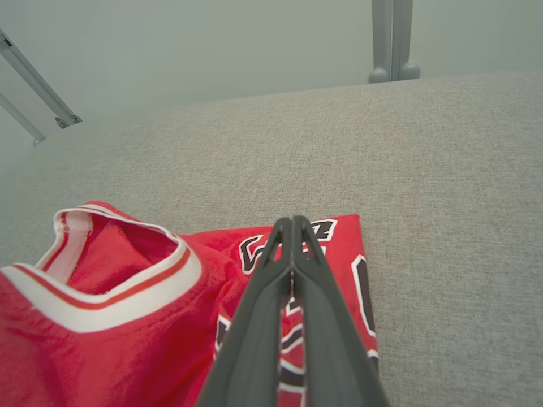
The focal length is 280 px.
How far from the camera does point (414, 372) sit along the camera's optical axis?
0.130 m

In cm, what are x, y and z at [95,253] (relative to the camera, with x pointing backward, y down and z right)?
(-19.8, 3.6, -12.5)

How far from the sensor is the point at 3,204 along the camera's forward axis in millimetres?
371

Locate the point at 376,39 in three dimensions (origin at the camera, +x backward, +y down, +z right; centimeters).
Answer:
(-51.9, -31.6, 20.2)

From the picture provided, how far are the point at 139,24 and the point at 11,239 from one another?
538 millimetres

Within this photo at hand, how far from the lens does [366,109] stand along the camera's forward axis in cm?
28.1

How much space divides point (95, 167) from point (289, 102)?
10.09 inches

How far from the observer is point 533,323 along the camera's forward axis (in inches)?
5.10

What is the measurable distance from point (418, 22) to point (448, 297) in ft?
1.721

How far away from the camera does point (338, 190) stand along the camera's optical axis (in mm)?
217

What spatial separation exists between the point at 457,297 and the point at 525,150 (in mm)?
136

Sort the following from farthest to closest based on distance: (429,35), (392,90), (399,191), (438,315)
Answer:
(429,35) → (392,90) → (399,191) → (438,315)

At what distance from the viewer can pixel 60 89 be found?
0.831 metres

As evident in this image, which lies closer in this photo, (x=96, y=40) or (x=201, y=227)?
(x=201, y=227)

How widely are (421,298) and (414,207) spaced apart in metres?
0.066

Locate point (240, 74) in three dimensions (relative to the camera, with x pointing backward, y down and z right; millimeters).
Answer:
(-650, -302, -73)

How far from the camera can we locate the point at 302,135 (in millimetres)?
277

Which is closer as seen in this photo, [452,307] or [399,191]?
[452,307]

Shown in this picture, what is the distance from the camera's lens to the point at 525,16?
0.406 meters

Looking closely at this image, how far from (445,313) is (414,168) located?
0.112 m

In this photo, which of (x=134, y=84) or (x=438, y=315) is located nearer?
(x=438, y=315)

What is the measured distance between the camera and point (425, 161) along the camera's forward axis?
214 millimetres

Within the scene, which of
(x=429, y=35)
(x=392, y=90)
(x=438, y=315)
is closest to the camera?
(x=438, y=315)
